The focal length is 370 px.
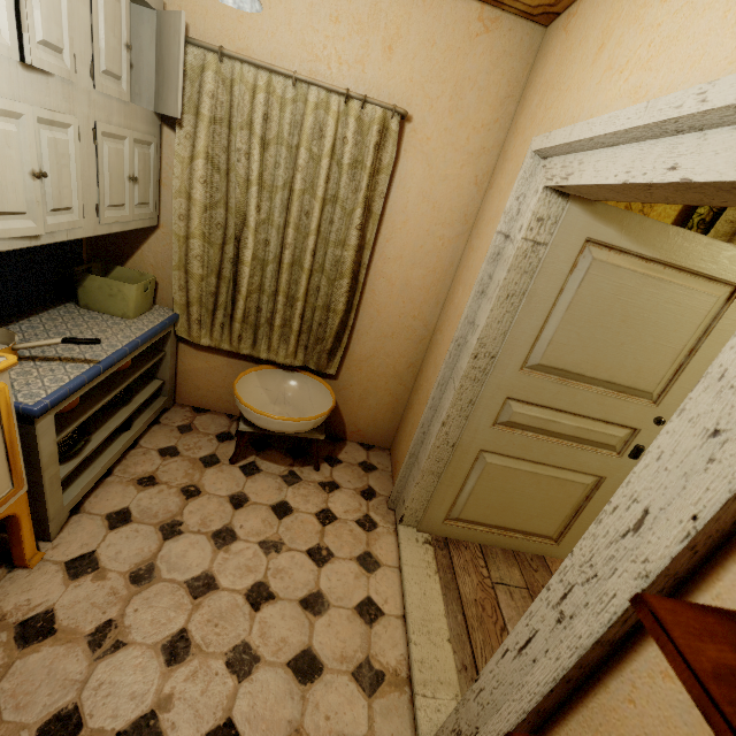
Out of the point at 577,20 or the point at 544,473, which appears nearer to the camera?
the point at 577,20

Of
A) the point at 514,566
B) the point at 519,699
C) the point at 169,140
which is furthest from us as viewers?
the point at 514,566

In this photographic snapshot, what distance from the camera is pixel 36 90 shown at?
1.33 metres

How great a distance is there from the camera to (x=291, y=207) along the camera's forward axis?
2.26 metres

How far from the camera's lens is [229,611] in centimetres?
174

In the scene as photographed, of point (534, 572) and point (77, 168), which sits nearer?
point (77, 168)

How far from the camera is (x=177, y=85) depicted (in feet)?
6.14

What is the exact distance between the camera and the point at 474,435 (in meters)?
2.10

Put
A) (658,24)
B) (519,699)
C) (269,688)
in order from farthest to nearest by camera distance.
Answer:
1. (269,688)
2. (658,24)
3. (519,699)

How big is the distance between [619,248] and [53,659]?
9.51 ft

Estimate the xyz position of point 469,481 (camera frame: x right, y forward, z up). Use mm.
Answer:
(626, 2262, -696)

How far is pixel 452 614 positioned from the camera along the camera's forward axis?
79.7 inches

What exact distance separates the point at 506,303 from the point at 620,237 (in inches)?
21.3

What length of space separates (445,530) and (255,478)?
1.32 meters

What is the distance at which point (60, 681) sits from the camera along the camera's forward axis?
138 cm

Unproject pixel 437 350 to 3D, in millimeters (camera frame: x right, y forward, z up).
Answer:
(478, 2529, 123)

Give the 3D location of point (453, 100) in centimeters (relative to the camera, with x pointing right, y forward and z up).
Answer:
(49, 212, 154)

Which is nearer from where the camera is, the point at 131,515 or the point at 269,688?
the point at 269,688

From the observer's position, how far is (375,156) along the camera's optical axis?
2.10 m

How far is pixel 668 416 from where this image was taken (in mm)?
2051

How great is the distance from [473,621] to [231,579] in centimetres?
132

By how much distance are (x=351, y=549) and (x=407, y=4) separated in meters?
3.04

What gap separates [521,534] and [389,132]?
2.65 metres
